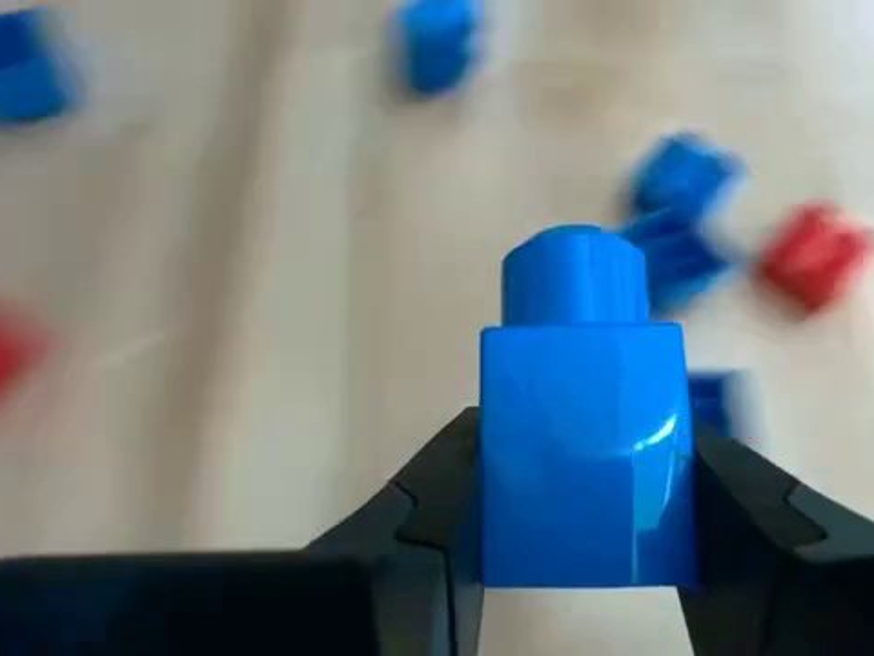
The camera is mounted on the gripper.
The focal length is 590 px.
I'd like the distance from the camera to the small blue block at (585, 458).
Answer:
0.083 m
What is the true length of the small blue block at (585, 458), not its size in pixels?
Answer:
0.056 m
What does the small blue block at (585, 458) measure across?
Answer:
0.030 m
